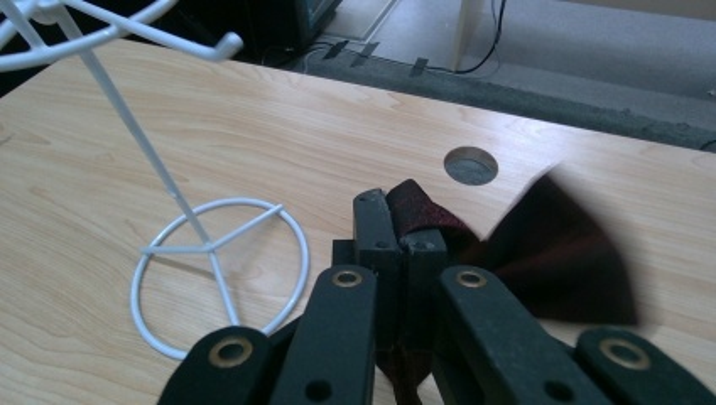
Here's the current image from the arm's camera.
Check whether the distance from the camera to the surface at column 178, row 309 is below 20in.
Answer: Yes.
camera to the surface at column 429, row 135 distance pls
Give it in inches. Roughly is fine.
Answer: 15in.
i need the depth for the surface at column 85, row 387
Give it in inches. Roughly is fine.
Answer: 9in.
distance from camera to the surface at column 458, row 129? Give it in inches. Roughly is fine.
Answer: 15in.
Could you check if the surface at column 639, row 176 is closer to the camera than 20in?
Answer: Yes.
